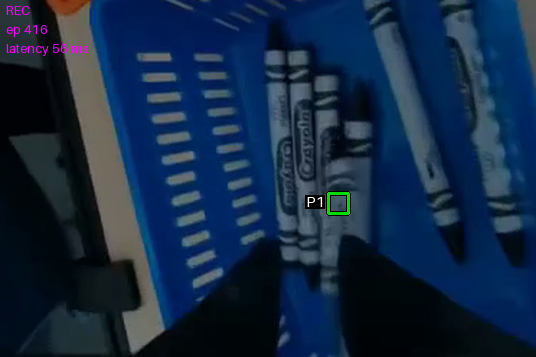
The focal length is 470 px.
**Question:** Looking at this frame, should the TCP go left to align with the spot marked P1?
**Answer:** No

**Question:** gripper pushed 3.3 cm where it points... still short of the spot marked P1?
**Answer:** Yes

